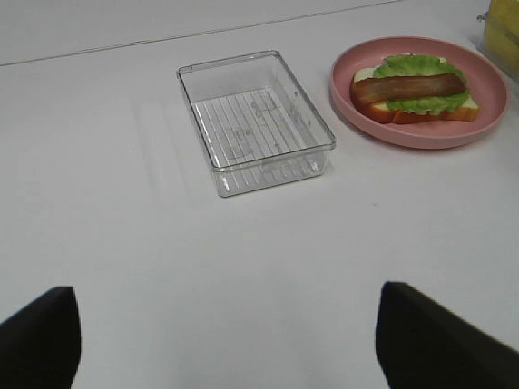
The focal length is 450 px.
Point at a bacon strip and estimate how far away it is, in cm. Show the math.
Position in the image: (370, 91)
Edge pixels: (354, 92), (461, 81)
Apparent span = sqrt((461 - 354)^2 + (92 - 81)^2) = 108 px
Physical span ≈ 12.7 cm
Distance from the camera = focal length * physical span / apparent span = 450 * 12.7 / 108 = 52.9 cm
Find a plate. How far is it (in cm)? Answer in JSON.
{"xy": [489, 91], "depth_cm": 55.8}
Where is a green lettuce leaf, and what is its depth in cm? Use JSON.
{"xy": [403, 63], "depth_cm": 57.6}
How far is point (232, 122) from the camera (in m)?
0.559
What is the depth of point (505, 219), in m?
0.448
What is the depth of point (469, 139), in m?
0.499
